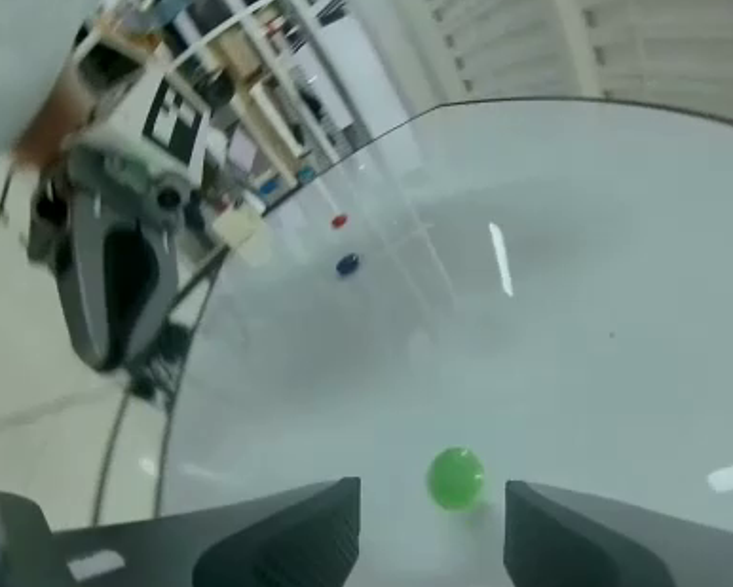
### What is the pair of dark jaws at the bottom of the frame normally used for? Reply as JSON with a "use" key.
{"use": "gripping and picking up objects"}

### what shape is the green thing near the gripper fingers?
round

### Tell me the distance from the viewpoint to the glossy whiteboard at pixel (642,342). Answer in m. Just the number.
0.108

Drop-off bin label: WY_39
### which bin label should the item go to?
WY_39

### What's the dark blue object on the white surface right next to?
the small red object

